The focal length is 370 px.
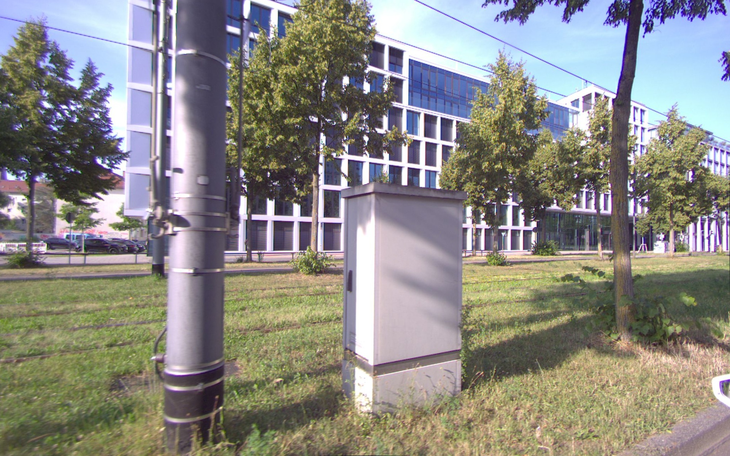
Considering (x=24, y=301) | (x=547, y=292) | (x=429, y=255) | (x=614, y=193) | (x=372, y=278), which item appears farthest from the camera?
(x=547, y=292)

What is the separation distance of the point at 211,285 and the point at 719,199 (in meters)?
42.1

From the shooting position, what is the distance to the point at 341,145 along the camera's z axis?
45.6 feet

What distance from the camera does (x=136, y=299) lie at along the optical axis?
7993 millimetres

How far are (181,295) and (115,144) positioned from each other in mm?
15377

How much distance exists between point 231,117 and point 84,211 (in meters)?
40.1

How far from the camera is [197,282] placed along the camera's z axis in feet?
34.9

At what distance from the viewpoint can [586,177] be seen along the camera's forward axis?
1057 inches

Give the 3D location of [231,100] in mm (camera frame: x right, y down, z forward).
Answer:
(-886, -814, 2434)

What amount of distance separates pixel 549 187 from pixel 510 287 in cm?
3412

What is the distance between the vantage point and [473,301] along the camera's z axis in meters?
8.34

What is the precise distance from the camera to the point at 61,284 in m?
9.85

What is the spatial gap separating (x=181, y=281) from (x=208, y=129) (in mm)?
9877

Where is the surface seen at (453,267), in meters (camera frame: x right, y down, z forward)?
(0.73, 0.30, 3.22)

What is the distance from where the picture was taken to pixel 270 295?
869cm

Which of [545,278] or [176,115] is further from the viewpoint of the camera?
[545,278]

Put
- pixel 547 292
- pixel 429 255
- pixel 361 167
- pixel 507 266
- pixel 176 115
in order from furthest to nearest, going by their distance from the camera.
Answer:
pixel 361 167 > pixel 507 266 > pixel 547 292 > pixel 429 255 > pixel 176 115

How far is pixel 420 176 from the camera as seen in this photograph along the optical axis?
4667 centimetres

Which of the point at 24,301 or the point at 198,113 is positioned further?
the point at 24,301

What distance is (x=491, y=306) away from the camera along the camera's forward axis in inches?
300

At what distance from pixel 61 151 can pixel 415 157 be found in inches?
1373

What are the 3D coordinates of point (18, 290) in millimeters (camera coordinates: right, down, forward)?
(-8375, 1374, 8968)

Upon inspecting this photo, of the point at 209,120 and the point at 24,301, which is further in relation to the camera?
the point at 24,301
